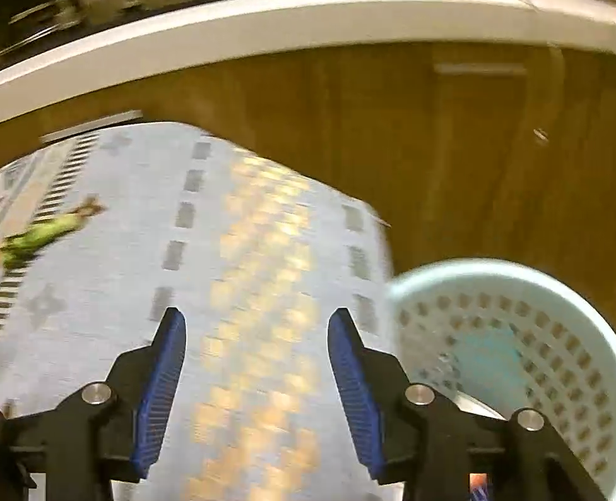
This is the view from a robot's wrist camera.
the point at (154, 486)/the point at (376, 363) closer to camera: the point at (376, 363)
the point at (376, 363) distance from the point at (323, 124): 0.412 metres
distant one of the point at (339, 341), the point at (410, 333): the point at (410, 333)
